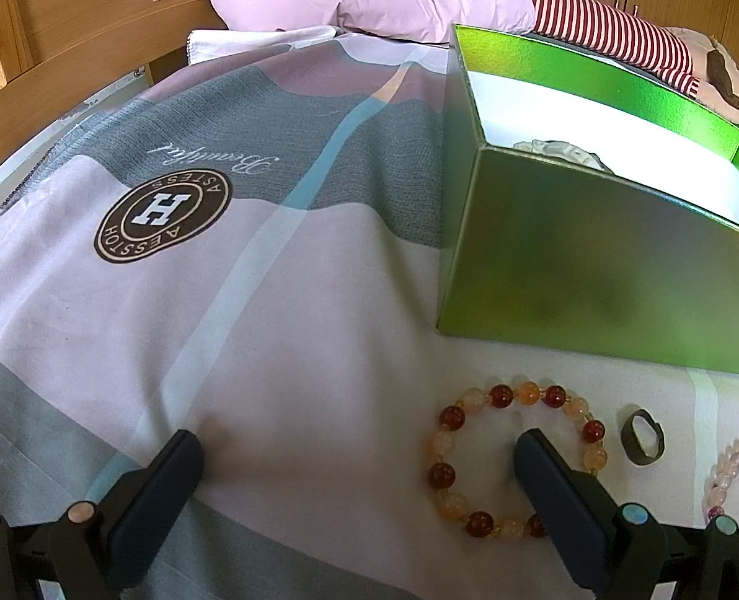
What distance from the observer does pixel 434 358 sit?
123mm

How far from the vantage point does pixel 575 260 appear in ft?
0.312

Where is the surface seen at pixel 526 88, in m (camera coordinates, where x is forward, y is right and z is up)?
(0.226, 0.112, 0.152)

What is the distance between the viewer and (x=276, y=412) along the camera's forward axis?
109 mm

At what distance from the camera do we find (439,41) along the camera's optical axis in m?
0.437

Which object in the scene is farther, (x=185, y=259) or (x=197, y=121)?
(x=197, y=121)

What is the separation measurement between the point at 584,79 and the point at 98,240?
32.6 cm

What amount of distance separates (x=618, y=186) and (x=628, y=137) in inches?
9.15

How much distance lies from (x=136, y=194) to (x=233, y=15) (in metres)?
0.326

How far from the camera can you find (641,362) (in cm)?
12.3

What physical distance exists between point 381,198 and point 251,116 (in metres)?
0.145

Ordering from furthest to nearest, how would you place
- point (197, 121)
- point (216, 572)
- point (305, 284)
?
1. point (197, 121)
2. point (305, 284)
3. point (216, 572)

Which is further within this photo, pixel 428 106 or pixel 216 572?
pixel 428 106

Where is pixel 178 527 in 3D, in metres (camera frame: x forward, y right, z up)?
(0.084, -0.054, -0.064)

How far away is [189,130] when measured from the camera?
226 mm

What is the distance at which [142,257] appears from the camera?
0.155 m

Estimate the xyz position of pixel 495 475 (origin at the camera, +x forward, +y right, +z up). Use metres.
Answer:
(0.099, 0.037, -0.051)

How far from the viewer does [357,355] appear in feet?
0.398

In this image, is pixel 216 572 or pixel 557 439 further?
pixel 557 439

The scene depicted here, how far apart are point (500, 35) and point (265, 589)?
0.305 m

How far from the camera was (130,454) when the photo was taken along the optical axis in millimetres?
97

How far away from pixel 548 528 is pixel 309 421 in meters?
0.074

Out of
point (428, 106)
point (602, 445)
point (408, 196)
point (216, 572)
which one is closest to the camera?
point (216, 572)
